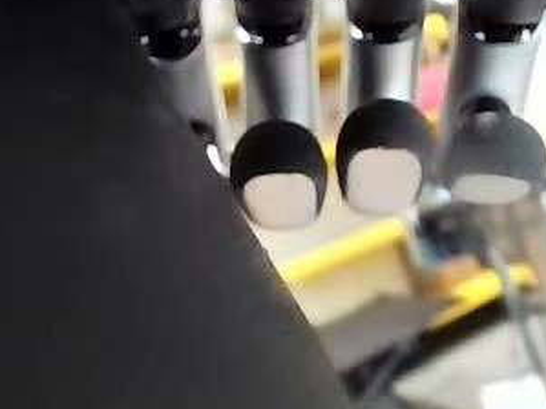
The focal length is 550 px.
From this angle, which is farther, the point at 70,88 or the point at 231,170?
the point at 231,170

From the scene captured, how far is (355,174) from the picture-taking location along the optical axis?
116 mm

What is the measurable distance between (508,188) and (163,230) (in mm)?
84

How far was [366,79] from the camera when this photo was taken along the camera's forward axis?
0.115 metres

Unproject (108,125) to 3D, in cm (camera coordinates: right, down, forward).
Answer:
(-1.4, -0.7, 4.9)

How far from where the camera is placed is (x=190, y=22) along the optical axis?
0.314ft

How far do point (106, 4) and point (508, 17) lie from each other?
2.80 inches

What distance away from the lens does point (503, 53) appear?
101 millimetres

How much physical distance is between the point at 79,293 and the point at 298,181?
0.073 meters

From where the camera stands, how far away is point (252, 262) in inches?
2.41

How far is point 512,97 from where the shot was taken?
106 mm

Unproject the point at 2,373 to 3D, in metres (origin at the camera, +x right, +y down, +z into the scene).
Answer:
(-0.018, 0.012, 0.038)

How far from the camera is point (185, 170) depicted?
0.054 m

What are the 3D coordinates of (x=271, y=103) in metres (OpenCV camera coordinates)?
(0.000, -0.021, 0.115)

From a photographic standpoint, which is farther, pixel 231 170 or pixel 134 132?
pixel 231 170

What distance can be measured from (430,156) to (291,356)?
0.225 ft

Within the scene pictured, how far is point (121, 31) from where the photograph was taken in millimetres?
55

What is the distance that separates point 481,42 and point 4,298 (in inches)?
3.57

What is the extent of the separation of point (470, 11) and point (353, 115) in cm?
3.2

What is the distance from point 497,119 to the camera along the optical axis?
10.6 cm

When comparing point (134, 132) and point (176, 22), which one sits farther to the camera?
point (176, 22)
